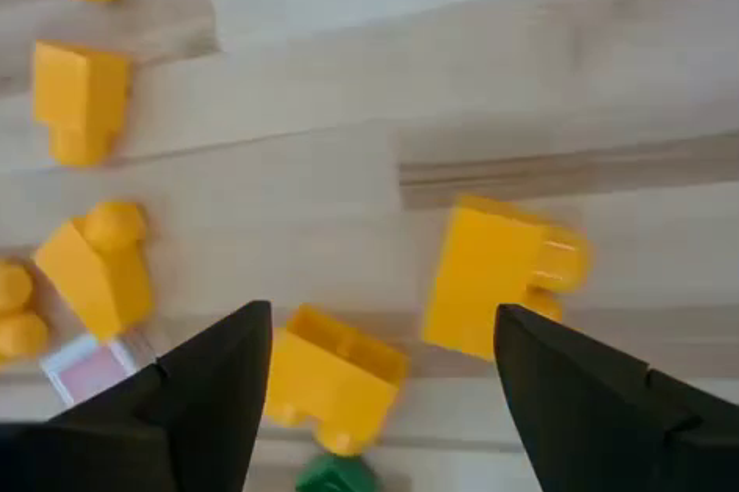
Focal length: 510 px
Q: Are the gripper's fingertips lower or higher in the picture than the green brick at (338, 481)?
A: higher
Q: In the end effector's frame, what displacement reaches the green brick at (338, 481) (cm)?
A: left: 1.0 cm, then down: 16.7 cm, then forward: 11.6 cm
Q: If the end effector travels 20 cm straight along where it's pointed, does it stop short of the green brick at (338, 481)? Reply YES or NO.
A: NO
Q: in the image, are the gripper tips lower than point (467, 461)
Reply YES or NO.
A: NO
